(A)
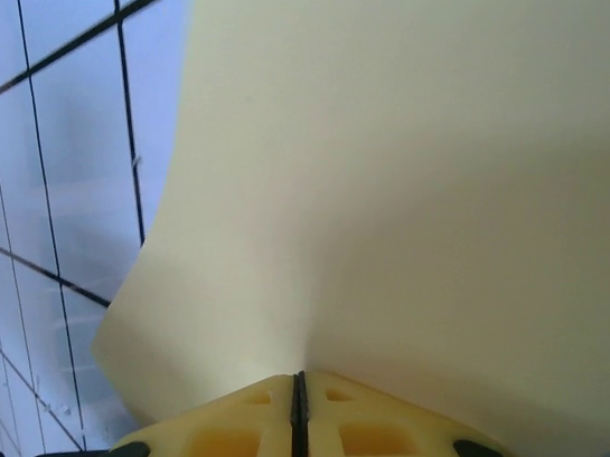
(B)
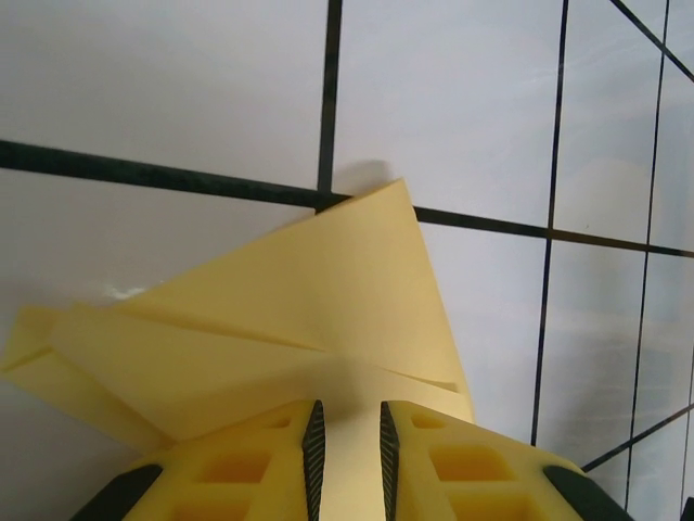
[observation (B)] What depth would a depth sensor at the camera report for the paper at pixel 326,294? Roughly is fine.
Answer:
10 cm
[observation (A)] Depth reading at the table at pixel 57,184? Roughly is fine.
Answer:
20 cm
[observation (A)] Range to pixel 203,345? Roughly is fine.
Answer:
13 cm
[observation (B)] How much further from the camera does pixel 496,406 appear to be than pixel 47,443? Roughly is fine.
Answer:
7 cm
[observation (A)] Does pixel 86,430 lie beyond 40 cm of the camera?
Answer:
nope
